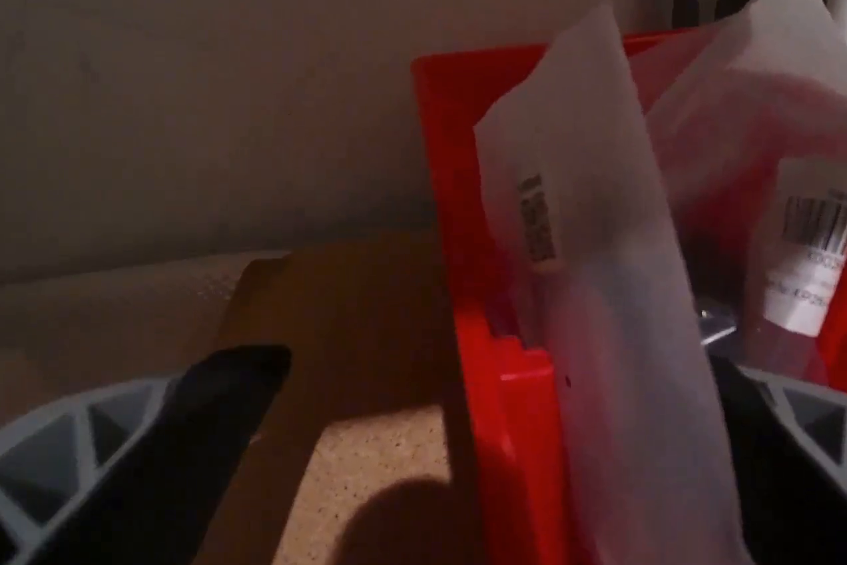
[request] Determine whether the white barcode label at pixel (x=808, y=228) is narrower than 4 centimetres.
[reply] Yes.
[request] How much does the white barcode label at pixel (x=808, y=228) measure along its longest side? In centimeters, please.
[reply] 3.2 centimetres.
[request] Can you tell how far the white barcode label at pixel (x=808, y=228) is from the camera? In centimeters, please.
[reply] 11.4 centimetres.
